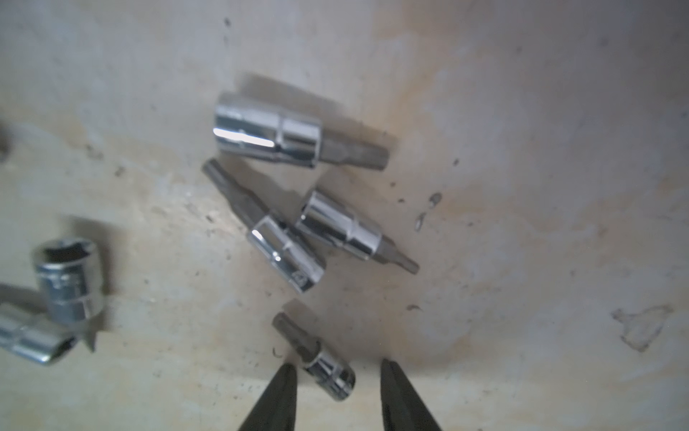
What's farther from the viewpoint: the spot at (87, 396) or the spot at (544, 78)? The spot at (87, 396).
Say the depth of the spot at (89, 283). I'd estimate 6.5 cm.
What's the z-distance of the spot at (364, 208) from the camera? The camera is 6.6 cm from the spot at (364, 208).
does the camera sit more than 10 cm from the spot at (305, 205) no
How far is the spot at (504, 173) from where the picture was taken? Roughly 6.4 cm.
